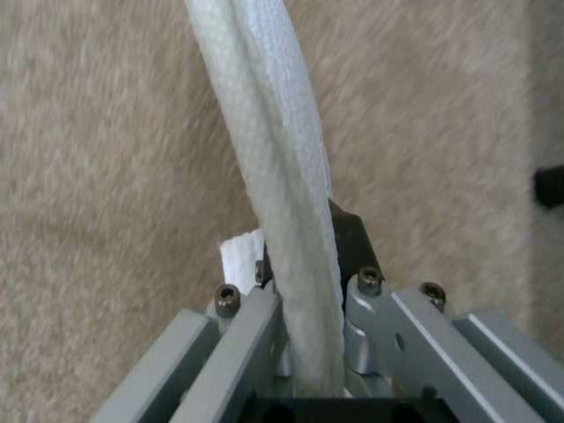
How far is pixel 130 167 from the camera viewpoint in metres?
0.15

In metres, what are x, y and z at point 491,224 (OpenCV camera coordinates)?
(0.165, 0.007, 0.224)

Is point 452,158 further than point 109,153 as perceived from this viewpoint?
Yes

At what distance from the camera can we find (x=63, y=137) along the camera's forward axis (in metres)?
0.15

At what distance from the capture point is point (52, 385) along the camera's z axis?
0.14m

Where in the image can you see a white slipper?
(282, 177)

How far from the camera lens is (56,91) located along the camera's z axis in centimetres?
14.7

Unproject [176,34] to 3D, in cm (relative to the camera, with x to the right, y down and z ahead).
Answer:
(-6.3, -7.9, 16.7)

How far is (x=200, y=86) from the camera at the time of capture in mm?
169

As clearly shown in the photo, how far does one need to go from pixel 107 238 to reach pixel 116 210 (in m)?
0.01

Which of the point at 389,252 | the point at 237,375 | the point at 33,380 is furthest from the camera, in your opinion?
the point at 389,252

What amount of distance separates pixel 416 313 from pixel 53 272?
6.36 inches

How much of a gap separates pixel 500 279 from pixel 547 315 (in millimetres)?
52

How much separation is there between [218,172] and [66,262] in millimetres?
83

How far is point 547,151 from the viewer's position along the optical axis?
249 millimetres

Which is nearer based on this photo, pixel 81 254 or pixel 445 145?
pixel 81 254

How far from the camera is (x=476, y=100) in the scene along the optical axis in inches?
9.11

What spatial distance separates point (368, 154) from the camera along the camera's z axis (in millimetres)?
197
